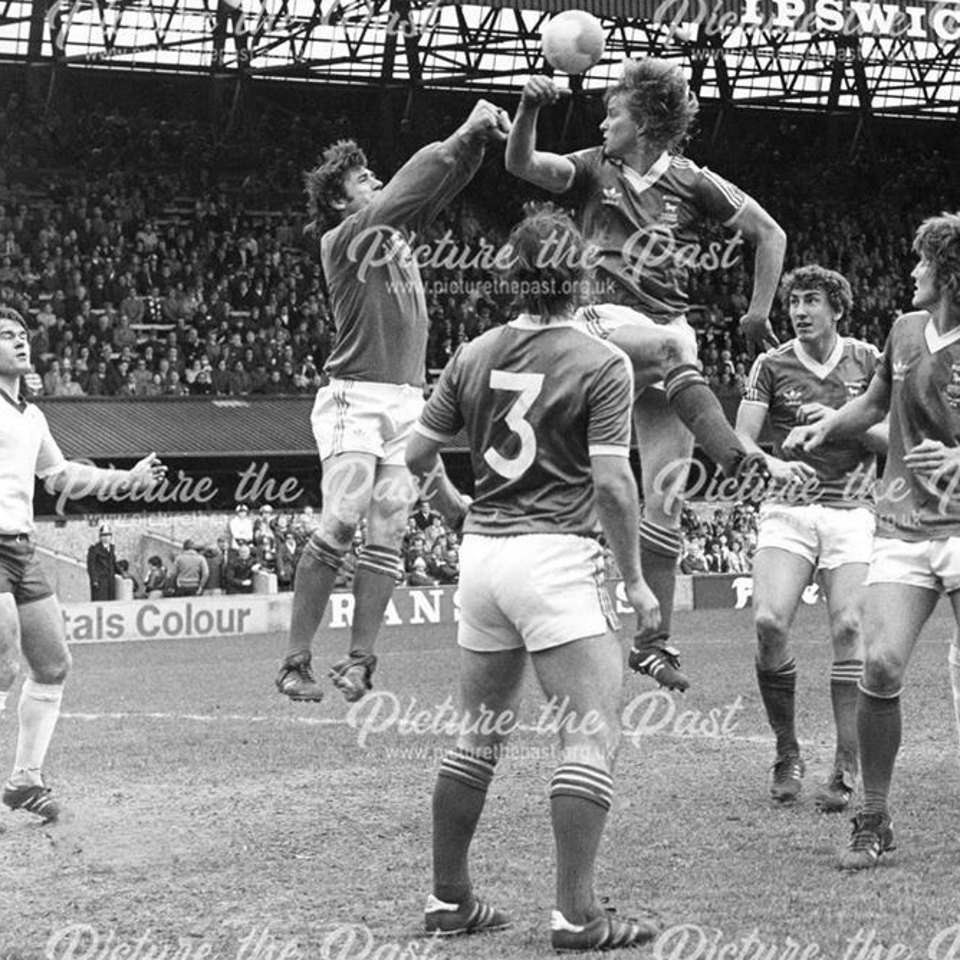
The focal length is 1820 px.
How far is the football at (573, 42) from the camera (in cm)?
744.9
